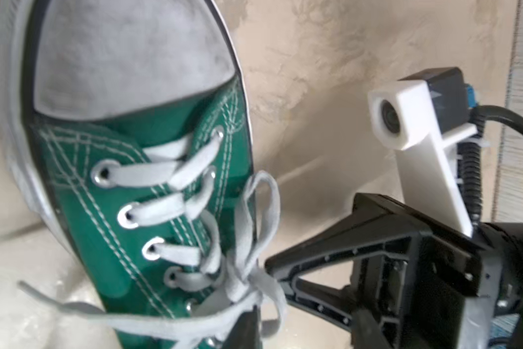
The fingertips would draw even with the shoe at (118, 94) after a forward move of 4.1 cm.
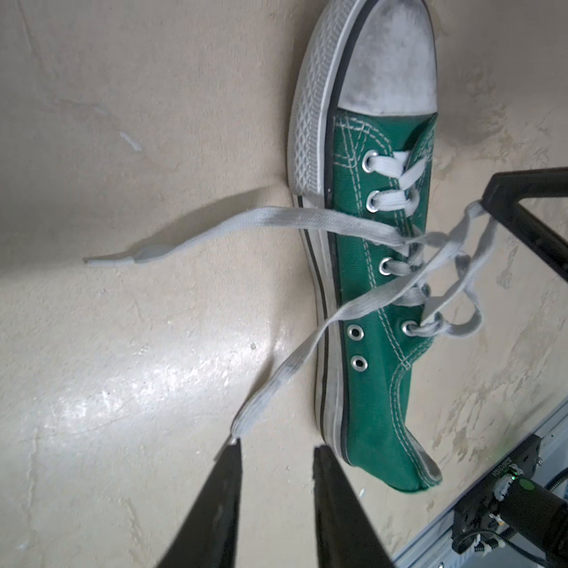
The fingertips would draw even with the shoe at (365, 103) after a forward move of 9.5 cm.
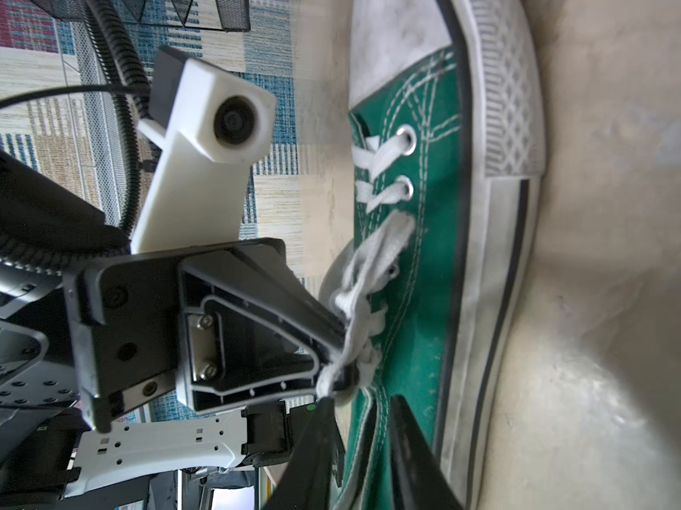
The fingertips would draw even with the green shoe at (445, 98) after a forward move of 3.6 cm.
